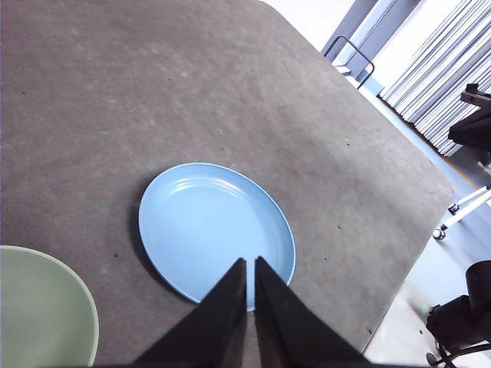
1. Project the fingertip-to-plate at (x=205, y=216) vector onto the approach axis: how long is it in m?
0.289
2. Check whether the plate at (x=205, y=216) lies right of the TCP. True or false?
False
